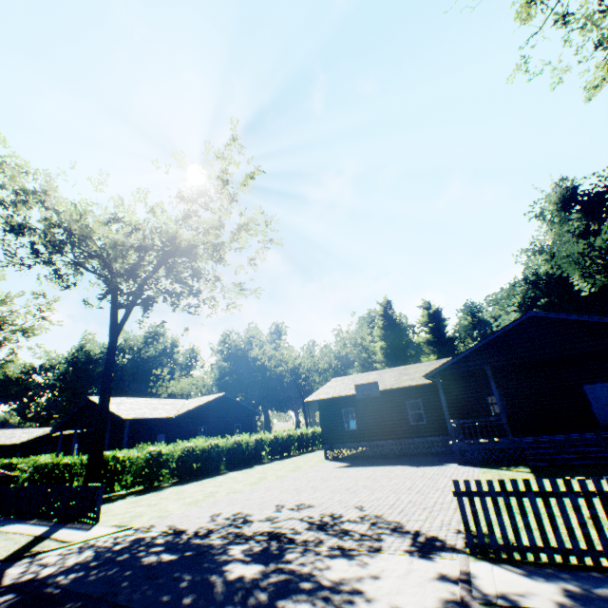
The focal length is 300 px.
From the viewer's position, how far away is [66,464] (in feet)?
50.3

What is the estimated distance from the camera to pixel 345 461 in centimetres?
2156

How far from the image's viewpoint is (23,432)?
49031mm

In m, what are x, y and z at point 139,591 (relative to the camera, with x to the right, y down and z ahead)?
(-2.99, 5.22, 5.52)

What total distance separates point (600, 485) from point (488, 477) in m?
8.35

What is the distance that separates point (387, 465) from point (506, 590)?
14245 millimetres

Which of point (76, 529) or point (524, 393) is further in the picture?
point (524, 393)

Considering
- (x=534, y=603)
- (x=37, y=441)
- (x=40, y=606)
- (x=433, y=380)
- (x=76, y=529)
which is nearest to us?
(x=534, y=603)

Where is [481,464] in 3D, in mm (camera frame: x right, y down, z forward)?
(8606, 7775, 14766)

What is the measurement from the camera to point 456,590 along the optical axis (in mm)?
4543

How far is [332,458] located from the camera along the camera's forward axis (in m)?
22.3

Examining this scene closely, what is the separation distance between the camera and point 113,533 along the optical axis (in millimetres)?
9414

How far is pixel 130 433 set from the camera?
101 ft

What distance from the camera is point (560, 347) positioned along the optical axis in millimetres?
14422

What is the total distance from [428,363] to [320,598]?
2355cm

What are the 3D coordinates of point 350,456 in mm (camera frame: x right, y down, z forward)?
(3458, 11442, 22812)

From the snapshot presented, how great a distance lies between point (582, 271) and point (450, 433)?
19945mm

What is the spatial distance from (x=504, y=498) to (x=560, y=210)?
34.3m

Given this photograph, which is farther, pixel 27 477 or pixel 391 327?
pixel 391 327

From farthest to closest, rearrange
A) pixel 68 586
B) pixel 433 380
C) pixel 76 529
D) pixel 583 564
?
pixel 433 380 → pixel 76 529 → pixel 68 586 → pixel 583 564

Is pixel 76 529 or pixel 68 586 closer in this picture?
pixel 68 586

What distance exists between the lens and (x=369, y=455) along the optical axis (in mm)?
22156

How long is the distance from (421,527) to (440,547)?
1.29 meters
